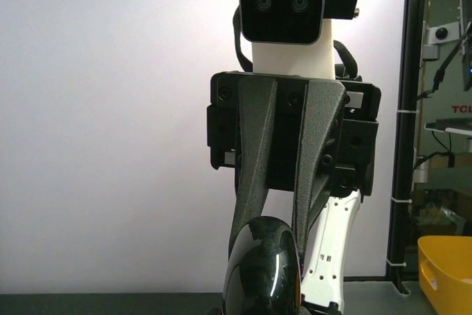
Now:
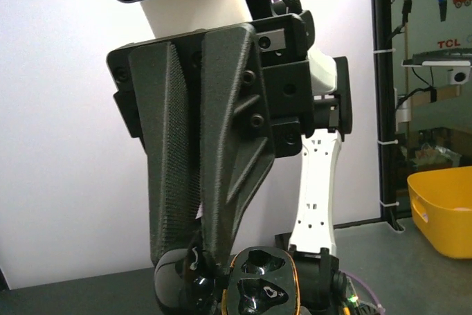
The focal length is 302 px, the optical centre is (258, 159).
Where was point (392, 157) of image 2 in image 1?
[404, 215]
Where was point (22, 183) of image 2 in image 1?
[33, 186]
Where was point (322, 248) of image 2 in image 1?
[332, 303]
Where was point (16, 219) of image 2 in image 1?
[18, 222]
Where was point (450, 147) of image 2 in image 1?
[455, 210]
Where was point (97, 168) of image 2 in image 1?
[109, 183]
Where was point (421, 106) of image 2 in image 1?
[437, 169]
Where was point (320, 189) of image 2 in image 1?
[335, 242]
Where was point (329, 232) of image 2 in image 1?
[340, 287]
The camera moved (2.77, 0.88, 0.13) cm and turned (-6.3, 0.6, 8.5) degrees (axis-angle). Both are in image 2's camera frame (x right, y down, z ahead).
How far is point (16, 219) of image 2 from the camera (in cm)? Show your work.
Same point in image 1: (18, 222)
Lens distortion: small
With the camera's turn undone = (18, 222) rotated by (6.3, -0.6, -8.5) degrees = (28, 223)
Parallax in x = 28 - 16 = 12 px
Pixels from centre = 28 - 258 = -230 px
Depth = (focal length · move right - pixels from centre · move ahead) / parallax = (302 · 2.77 - (-230) · 0.13) / 12 = (836.54 - (-29.9)) / 12 = 866.44 / 12 = 72.2 cm
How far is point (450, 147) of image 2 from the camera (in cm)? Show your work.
Same point in image 1: (455, 210)
Lens distortion: small
With the camera's turn undone = (455, 210) rotated by (6.3, -0.6, -8.5) degrees = (452, 147)
Parallax in x = 452 - 450 = 2 px, too small to triangulate
Depth by eye ≈ 266.3 cm
